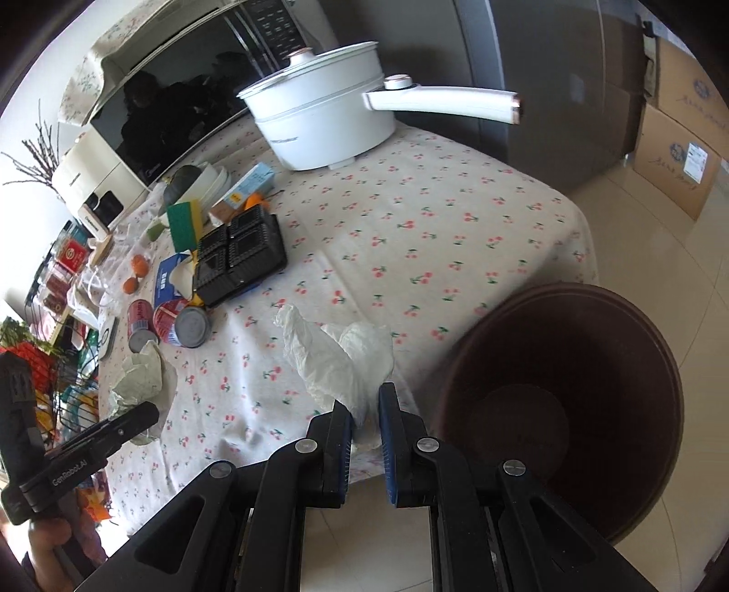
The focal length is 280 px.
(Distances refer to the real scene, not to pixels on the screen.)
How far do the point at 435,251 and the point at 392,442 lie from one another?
205 mm

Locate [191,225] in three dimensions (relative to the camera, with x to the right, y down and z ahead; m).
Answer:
(-0.289, -0.157, 0.378)

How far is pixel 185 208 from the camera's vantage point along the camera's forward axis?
362 mm

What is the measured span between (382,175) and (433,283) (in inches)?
8.01

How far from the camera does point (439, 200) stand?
0.933 ft

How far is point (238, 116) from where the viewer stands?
1.480 ft

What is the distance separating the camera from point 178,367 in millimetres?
302

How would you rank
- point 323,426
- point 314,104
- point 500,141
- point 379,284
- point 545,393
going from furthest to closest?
point 545,393 > point 500,141 > point 314,104 > point 379,284 > point 323,426

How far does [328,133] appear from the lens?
0.332m

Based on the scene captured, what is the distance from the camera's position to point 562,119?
353 millimetres

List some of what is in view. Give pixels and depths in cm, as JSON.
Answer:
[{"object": "thin crumpled white tissue", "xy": [339, 359], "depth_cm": 11.3}, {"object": "round dark brown bin", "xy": [569, 410], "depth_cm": 37.8}]

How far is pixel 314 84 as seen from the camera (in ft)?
0.868

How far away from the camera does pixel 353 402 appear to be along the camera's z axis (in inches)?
4.13

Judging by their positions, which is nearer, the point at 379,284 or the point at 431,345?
the point at 431,345

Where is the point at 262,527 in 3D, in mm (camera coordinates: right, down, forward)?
(-23, 46, 46)

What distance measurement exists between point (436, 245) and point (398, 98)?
21.8 centimetres

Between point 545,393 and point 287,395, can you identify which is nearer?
point 287,395

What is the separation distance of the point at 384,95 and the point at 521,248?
267 mm
